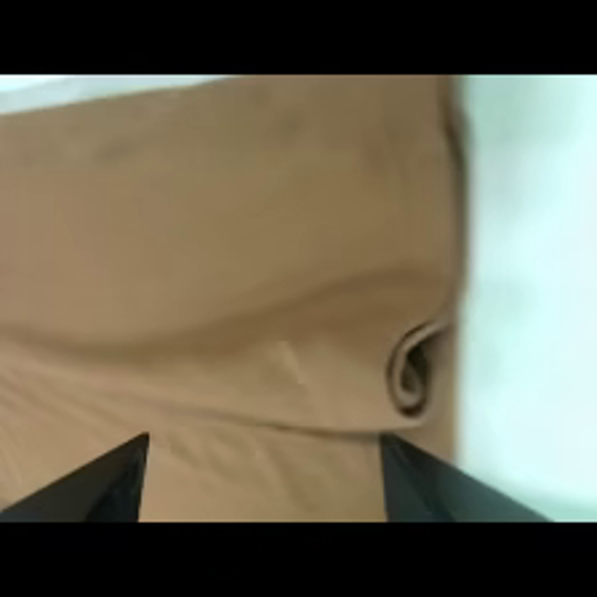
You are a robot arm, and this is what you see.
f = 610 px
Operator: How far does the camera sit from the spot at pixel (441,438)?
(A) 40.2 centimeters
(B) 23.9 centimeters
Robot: B
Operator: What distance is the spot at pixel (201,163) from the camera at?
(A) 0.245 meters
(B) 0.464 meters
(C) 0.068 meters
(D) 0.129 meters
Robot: A
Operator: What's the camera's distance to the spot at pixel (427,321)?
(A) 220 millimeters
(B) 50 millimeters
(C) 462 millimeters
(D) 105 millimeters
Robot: A
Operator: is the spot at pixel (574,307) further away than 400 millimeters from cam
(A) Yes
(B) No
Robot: B
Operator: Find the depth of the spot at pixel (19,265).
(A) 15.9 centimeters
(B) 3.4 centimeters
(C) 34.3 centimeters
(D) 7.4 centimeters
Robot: C
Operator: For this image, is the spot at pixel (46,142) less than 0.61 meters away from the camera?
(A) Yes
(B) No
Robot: A
